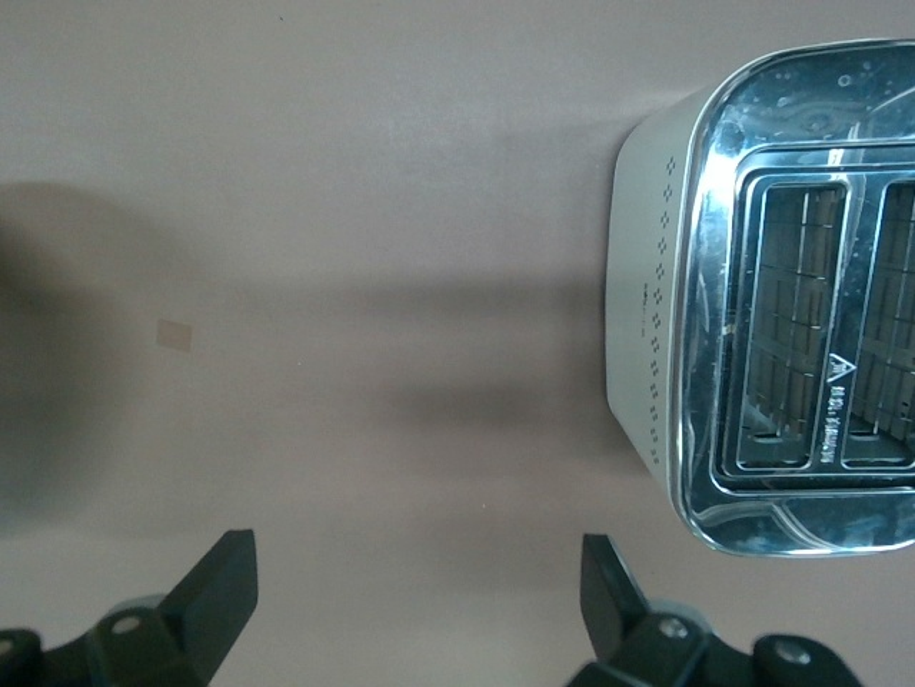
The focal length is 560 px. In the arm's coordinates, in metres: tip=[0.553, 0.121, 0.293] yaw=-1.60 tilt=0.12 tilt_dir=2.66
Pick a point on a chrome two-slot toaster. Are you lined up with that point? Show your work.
Chrome two-slot toaster: at (772, 378)
Where the gripper would land: (462, 339)
Offset right in the picture ≈ 0.167 m
Offset up in the picture ≈ 0.014 m (measured parallel to the ground, though from here the point appears below the landing spot)
Picture right, in the arm's axes = (cos(yaw), sin(yaw)) = (cos(-1.60), sin(-1.60)) = (-0.029, -1.000)
Picture up, in the arm's axes = (-sin(yaw), cos(yaw)) = (1.000, -0.029)
Move = offset right · picture right + offset up · picture up = 0.167 · (-0.029, -1.000) + 0.014 · (1.000, -0.029) = (0.009, -0.167) m
Goal = tip + move = (0.553, 0.121) + (0.009, -0.167) = (0.562, -0.046) m
Distance to move = √(0.009² + (-0.167)²) = 0.167 m
Lined up (within 0.02 m)? 0.167 ≥ 0.02, so no
